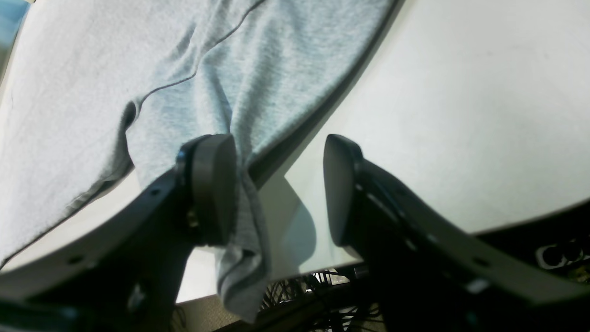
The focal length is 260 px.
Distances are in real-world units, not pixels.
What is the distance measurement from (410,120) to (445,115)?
0.02 meters

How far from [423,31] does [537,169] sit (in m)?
0.09

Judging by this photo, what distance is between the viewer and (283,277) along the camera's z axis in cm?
14.0

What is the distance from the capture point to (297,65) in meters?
0.16

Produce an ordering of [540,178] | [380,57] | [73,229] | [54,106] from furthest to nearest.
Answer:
[54,106] > [73,229] > [380,57] > [540,178]

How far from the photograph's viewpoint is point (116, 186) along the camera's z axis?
227 millimetres

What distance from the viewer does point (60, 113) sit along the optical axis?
1.025 feet

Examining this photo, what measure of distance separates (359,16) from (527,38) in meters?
0.08

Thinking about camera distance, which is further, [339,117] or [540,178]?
[339,117]

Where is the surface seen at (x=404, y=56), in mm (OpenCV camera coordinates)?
(59, -59, 142)

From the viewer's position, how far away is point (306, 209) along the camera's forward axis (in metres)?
0.14

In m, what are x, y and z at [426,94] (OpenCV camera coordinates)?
(0.066, -0.036, 0.133)

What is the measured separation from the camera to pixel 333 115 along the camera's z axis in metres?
0.15

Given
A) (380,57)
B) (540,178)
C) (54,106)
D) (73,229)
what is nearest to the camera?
(540,178)

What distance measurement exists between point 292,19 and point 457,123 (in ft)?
0.40

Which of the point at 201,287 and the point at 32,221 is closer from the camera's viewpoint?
the point at 201,287

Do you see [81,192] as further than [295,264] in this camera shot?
Yes

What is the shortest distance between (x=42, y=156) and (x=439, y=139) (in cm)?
40.6

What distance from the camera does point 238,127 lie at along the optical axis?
154 millimetres

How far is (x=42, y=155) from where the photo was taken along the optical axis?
30.3 cm

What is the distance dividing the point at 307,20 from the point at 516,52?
0.378ft

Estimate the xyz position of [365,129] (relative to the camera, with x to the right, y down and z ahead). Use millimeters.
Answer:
(38, -20, 143)

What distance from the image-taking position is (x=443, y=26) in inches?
5.38
